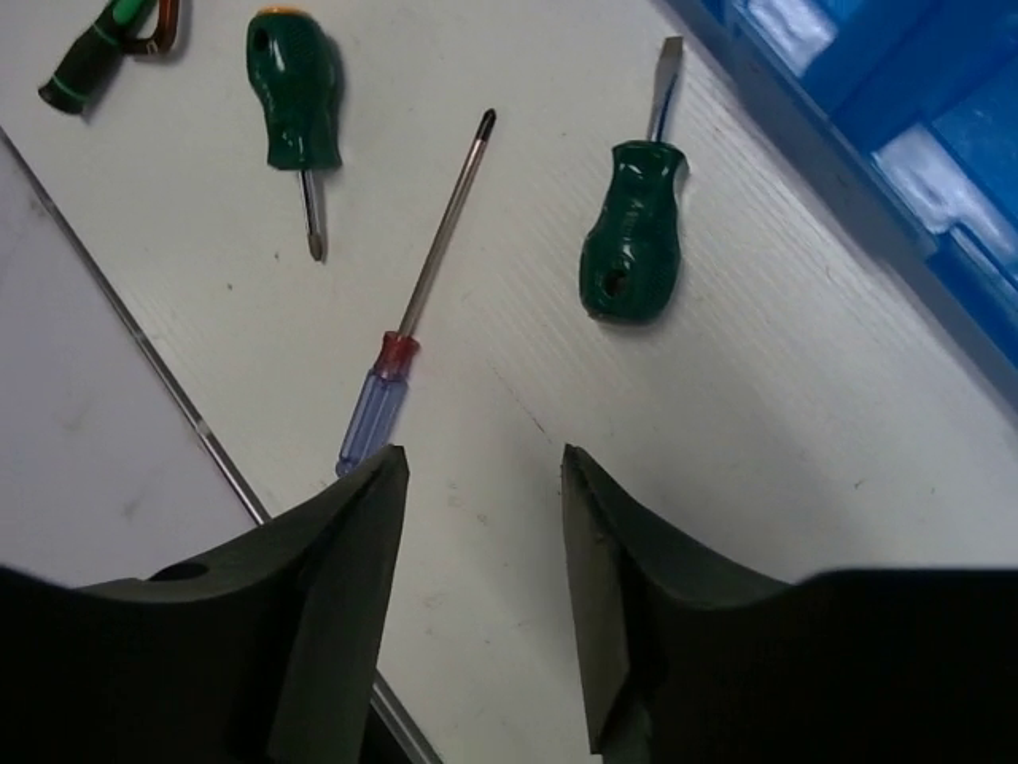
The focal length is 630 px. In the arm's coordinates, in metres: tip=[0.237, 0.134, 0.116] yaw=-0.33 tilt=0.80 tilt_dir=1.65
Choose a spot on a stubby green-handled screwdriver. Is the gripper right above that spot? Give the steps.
Stubby green-handled screwdriver: pixel (630, 255)
Where the gripper would land: (594, 393)
Offset right in the picture ≈ 0.018 m
Offset up in the picture ≈ 0.052 m
Picture right, in the arm's axes = (cos(yaw), sin(yaw)) = (cos(-0.33), sin(-0.33)) = (0.946, -0.324)
Picture up, in the arm's axes = (-sin(yaw), cos(yaw)) = (0.324, 0.946)
Move = offset right × picture right + offset up × picture up = 0.018 × (0.946, -0.324) + 0.052 × (0.324, 0.946) = (0.034, 0.043) m
Goal = tip + move = (0.237, 0.134) + (0.034, 0.043) = (0.271, 0.177) m
Length of the move = √(0.034² + 0.043²) = 0.055 m
Lined up (within 0.02 m)? 0.055 ≥ 0.02, so no
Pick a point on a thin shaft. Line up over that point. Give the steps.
Thin shaft: pixel (465, 182)
Where the gripper would land: (594, 393)
Offset right in the picture ≈ -0.053 m
Offset up in the picture ≈ 0.082 m
Picture right, in the arm's axes = (cos(yaw), sin(yaw)) = (cos(-0.33), sin(-0.33)) = (0.946, -0.324)
Picture up, in the arm's axes = (-sin(yaw), cos(yaw)) = (0.324, 0.946)
Move = offset right × picture right + offset up × picture up = -0.053 × (0.946, -0.324) + 0.082 × (0.324, 0.946) = (-0.024, 0.095) m
Goal = tip + move = (0.237, 0.134) + (-0.024, 0.095) = (0.213, 0.229) m
Length of the move = √((-0.024)² + 0.095²) = 0.098 m
Lined up before the move (within 0.02 m)? 0.098 ≥ 0.02, so no
